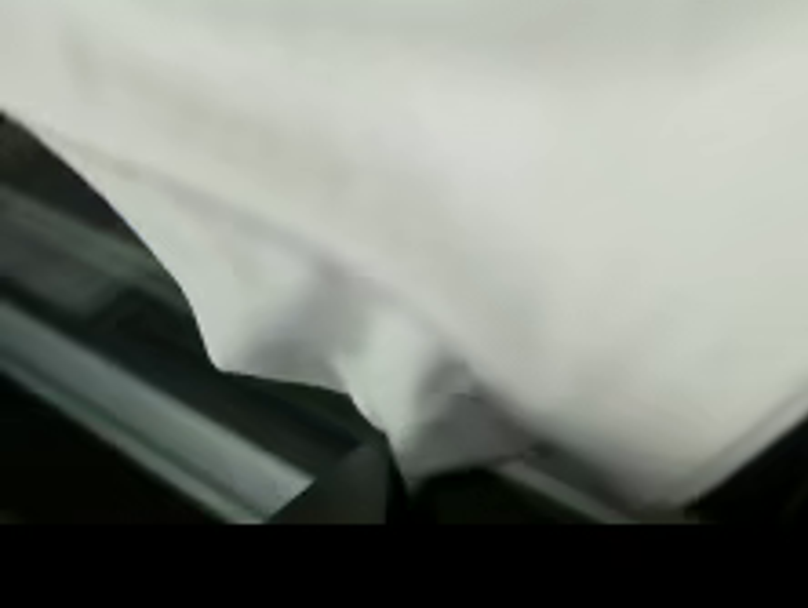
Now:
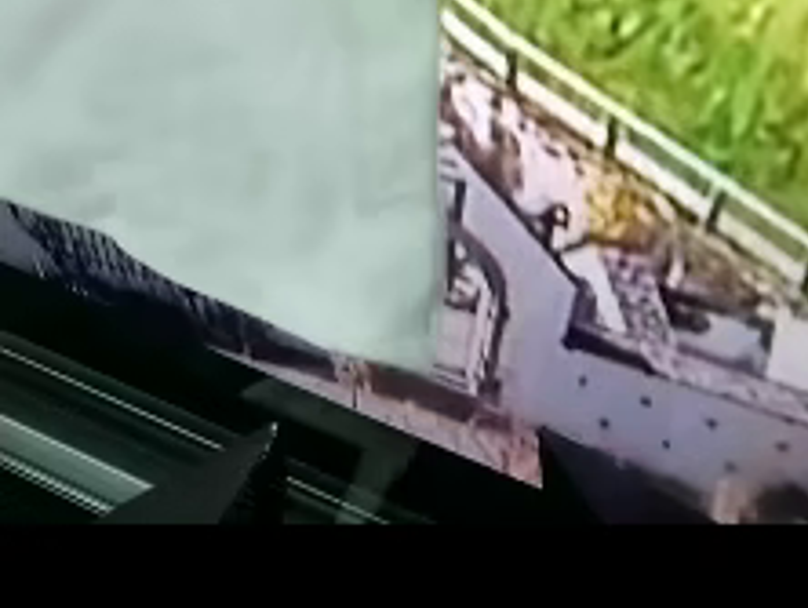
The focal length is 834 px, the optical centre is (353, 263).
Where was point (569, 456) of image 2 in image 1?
on the gripper
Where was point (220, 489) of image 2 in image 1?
on the gripper
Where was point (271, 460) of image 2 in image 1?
on the gripper
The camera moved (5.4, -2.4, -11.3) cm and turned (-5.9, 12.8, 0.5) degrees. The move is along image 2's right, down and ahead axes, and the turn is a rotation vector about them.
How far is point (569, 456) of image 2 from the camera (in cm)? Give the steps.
In image 1: it moves with the camera, so can't triangulate
Estimated depth ~ 17.9 cm
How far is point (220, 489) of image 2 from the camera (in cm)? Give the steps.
In image 1: it moves with the camera, so can't triangulate
Estimated depth ~ 15.4 cm
